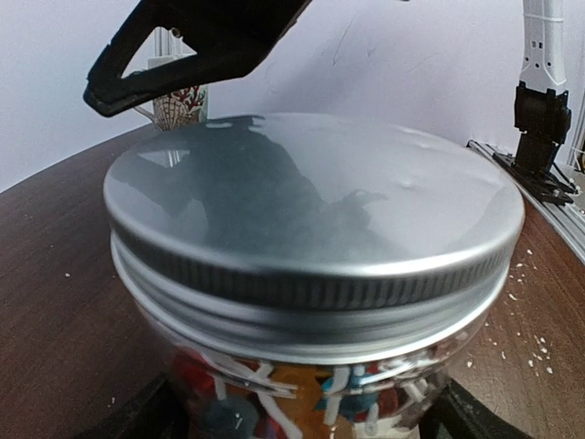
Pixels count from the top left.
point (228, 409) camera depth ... 61 millimeters
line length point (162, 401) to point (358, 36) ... 665 millimeters
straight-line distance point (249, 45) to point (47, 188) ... 350 millimeters
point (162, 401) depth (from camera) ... 75 millimeters
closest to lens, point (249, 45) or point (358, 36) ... point (249, 45)
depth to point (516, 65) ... 477 millimeters
